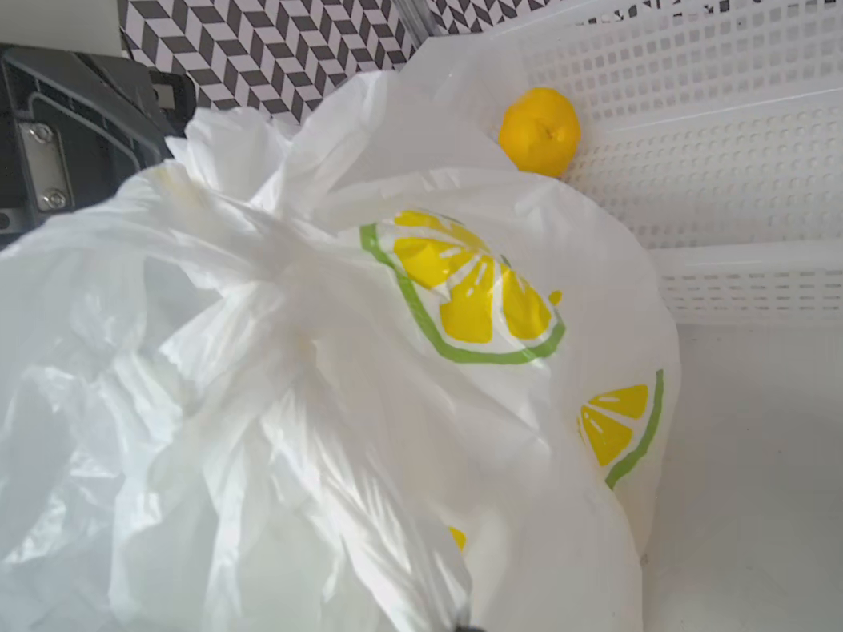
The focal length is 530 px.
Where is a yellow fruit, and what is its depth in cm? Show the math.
Position in the image: (540, 127)
Edge pixels: (504, 118), (578, 143)
Apparent size = √((578 − 504)² + (143 − 118)²) = 78 px
Physical size ≈ 6.9 cm
Depth = focal length × physical size ÷ apparent size = 530 × 6.9 ÷ 78 = 46.9 cm
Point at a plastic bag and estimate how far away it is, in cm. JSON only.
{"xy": [284, 415], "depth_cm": 10.0}
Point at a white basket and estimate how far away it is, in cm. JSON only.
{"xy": [807, 84], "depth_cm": 39.2}
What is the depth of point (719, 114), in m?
0.435
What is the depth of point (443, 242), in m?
0.137
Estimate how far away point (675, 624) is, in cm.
27.2
